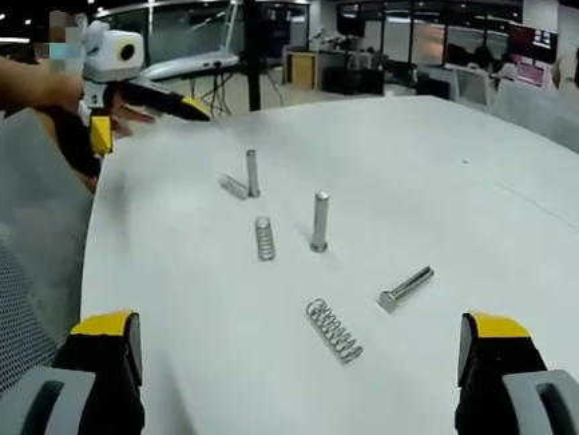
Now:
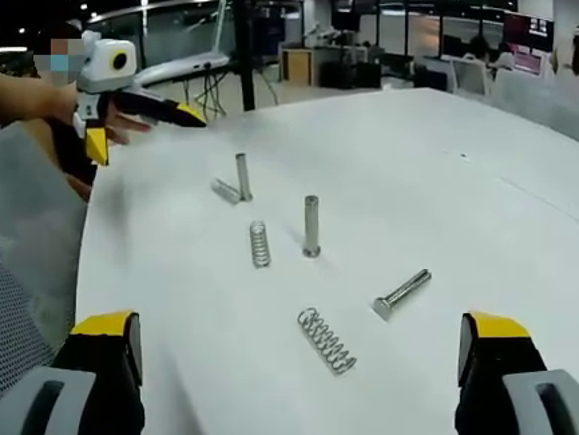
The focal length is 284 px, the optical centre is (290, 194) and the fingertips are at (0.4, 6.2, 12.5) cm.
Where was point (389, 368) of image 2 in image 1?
[393, 360]
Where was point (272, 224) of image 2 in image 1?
[277, 219]
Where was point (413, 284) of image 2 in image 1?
[416, 279]
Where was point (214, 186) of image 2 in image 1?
[222, 182]
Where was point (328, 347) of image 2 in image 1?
[335, 336]
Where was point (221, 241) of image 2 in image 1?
[226, 235]
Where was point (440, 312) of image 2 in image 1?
[440, 309]
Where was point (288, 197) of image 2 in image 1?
[296, 194]
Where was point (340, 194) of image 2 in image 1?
[345, 194]
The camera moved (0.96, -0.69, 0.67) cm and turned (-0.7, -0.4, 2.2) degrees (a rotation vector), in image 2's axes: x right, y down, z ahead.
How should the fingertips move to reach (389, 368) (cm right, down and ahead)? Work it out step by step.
In image 1: (393, 360)
Lens distortion: too large to triangulate
Depth by eye ≈ 15.3 cm
Right of the camera ≈ 6.5 cm
Down from the camera ≈ 11.5 cm
From the fingertips = (right, down, depth) − fingertips = (6.5, 11.5, 15.3) − (0.4, 6.2, 12.5) = (6.1, 5.3, 2.8) cm
Between the fingers? no
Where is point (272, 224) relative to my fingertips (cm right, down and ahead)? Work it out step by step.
In image 1: (277, 219)
Lens distortion: small
Without the rotation = (277, 219) rotated by (0.7, 0.4, -2.2) degrees = (280, 216)
Disparity in x = 280 − 272 = 8 px, too small to triangulate
Depth by eye ≈ 30.1 cm
Right of the camera = (x − centre x) × depth ÷ focal length = (272 − 290) × 30.1 ÷ 284 = -1.9 cm
Down from the camera = (y − centre y) × depth ÷ focal length = (224 − 194) × 30.1 ÷ 284 = 3.2 cm
From the fingertips = (right, down, depth) − fingertips = (-1.9, 3.2, 30.1) − (0.4, 6.2, 12.5) = (-2.3, -3.0, 17.6) cm
Between the fingers? no
